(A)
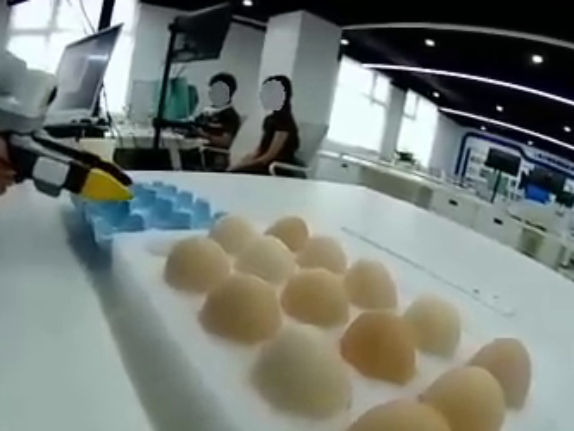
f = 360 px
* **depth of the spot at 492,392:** 0.4 feet
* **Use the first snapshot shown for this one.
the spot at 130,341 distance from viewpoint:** 0.6 feet
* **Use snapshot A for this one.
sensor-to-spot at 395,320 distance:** 0.6 feet
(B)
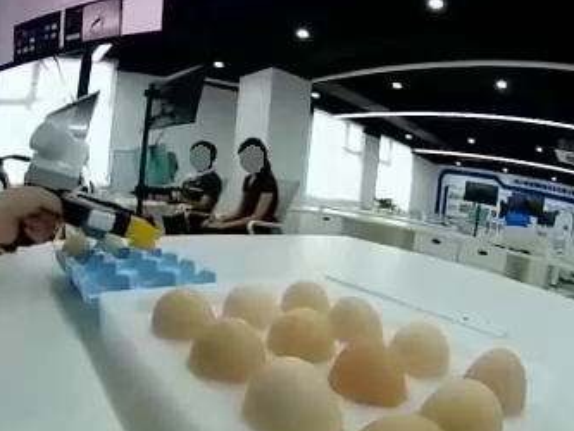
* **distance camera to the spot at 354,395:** 0.5 feet
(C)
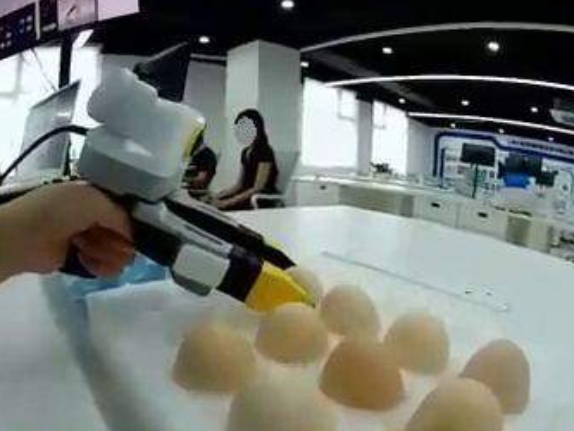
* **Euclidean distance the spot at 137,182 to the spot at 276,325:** 0.4 feet
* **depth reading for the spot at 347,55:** 16.6 feet
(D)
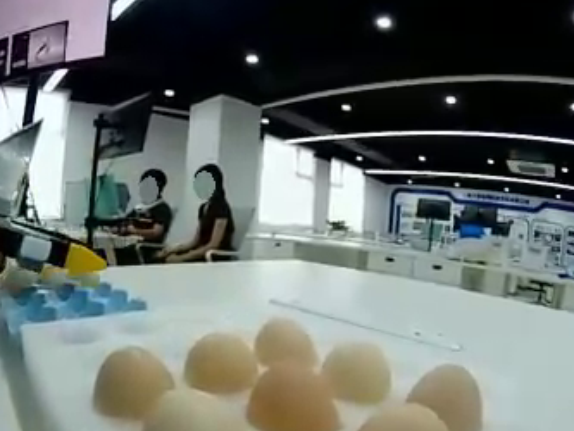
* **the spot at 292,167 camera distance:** 20.2 feet
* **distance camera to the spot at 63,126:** 13.1 feet
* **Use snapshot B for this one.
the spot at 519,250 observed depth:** 7.5 feet
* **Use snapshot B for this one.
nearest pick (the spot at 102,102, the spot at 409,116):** the spot at 102,102
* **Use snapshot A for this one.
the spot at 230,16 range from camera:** 5.5 feet
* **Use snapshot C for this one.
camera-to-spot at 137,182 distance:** 0.7 feet
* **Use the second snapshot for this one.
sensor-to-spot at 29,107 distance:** 11.8 feet
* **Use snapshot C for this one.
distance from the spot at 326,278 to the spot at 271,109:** 14.1 feet
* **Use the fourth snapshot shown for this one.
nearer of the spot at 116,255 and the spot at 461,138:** the spot at 116,255
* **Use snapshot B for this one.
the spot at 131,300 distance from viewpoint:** 0.8 feet
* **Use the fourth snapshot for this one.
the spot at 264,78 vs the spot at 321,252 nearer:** the spot at 321,252
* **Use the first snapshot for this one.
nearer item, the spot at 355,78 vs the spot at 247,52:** the spot at 247,52
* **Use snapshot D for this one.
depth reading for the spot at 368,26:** 10.4 feet
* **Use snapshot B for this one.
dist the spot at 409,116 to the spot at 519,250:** 13.2 feet
